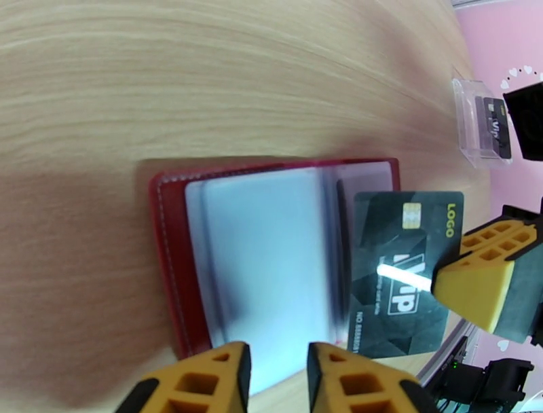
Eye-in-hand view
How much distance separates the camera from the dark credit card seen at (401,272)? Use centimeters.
12.0 cm

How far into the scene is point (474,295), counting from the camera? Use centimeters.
9.7 cm

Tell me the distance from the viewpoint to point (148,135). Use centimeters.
9.1 cm

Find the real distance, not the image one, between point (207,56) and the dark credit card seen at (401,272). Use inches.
5.0 in

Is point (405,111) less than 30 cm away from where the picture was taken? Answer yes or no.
yes

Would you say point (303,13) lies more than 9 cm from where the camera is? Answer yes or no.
yes

